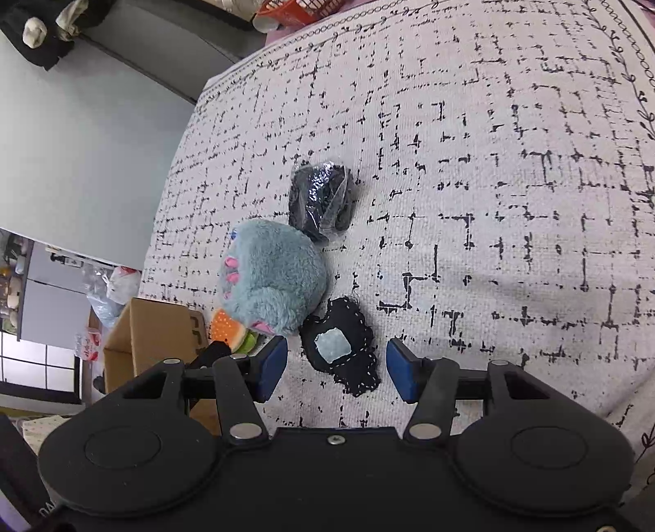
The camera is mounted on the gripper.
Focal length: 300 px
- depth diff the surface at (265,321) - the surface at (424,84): -0.031m
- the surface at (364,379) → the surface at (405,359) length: 0.103m
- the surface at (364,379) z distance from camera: 0.195m
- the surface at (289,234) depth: 0.224m
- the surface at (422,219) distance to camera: 0.202m
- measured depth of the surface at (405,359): 0.101m
